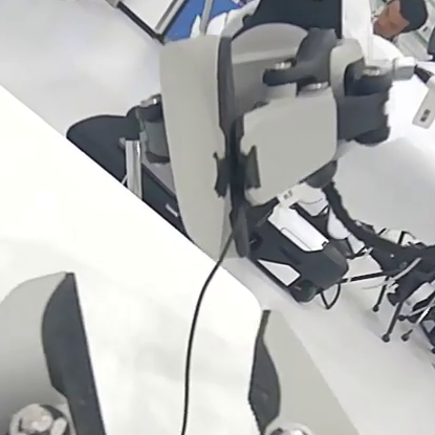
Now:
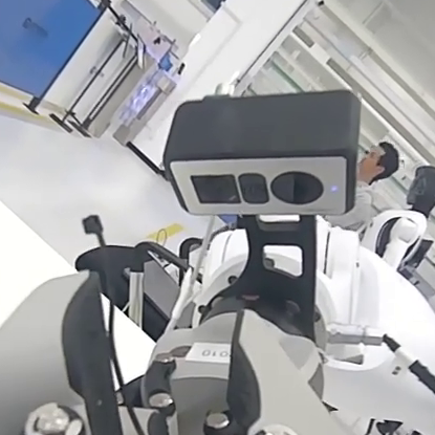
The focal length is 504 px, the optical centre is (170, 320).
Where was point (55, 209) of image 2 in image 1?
[39, 78]
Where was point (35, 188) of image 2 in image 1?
[20, 61]
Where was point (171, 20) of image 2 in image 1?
out of view
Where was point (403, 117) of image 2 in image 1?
out of view
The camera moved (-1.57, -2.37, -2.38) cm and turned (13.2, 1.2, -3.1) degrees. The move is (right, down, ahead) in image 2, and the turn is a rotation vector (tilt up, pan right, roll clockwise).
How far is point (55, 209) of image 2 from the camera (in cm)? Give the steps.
Match in image 1: (39, 78)
Lens distortion: small
With the camera's turn undone = (39, 78) rotated by (-13.2, -1.2, 3.1) degrees = (48, 202)
Parallax in x = 48 − 55 = -7 px, too small to triangulate
Depth by eye ≈ 287.2 cm
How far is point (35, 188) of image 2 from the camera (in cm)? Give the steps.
Match in image 1: (20, 61)
Lens distortion: too large to triangulate
Depth by eye ≈ 292.4 cm
